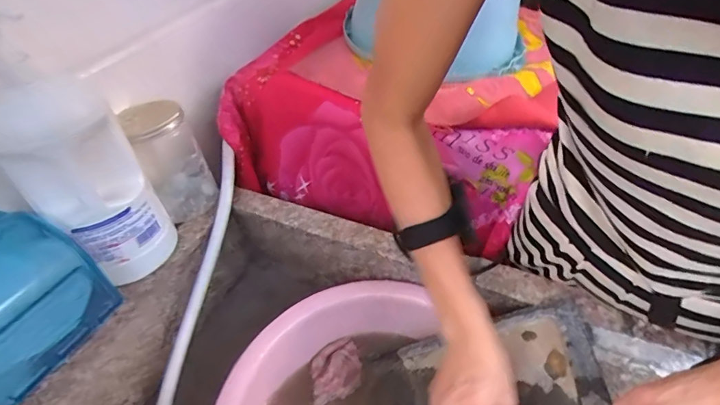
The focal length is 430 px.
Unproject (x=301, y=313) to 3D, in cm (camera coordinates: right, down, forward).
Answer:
(-7.4, 14.1, 54.7)

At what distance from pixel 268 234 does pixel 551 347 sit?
41.9 centimetres

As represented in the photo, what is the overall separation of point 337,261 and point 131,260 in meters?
0.261

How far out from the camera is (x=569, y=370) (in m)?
0.409

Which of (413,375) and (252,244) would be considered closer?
(413,375)

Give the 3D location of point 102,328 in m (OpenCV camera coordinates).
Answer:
(-0.288, 0.141, 0.489)

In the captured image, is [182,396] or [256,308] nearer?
[182,396]

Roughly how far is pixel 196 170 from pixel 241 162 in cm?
9.3

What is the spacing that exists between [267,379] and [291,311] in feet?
0.273

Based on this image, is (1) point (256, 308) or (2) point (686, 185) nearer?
(2) point (686, 185)

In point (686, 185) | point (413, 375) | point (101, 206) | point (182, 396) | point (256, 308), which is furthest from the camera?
point (256, 308)

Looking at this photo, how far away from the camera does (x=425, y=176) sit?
39.4cm

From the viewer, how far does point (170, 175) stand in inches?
24.06

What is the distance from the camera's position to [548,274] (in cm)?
48.8

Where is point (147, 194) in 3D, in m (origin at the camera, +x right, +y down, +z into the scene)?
(-0.245, -0.009, 0.504)

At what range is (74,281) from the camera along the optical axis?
442mm

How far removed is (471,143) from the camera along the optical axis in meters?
0.564

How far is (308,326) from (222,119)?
336 mm

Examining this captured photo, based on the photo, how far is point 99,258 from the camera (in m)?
0.492

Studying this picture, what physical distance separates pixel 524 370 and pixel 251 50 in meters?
0.718

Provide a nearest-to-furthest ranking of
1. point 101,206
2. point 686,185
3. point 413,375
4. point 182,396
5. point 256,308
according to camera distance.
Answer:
point 686,185 < point 101,206 < point 413,375 < point 182,396 < point 256,308

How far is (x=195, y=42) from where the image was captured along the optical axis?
680mm

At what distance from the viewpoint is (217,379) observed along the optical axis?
609 mm
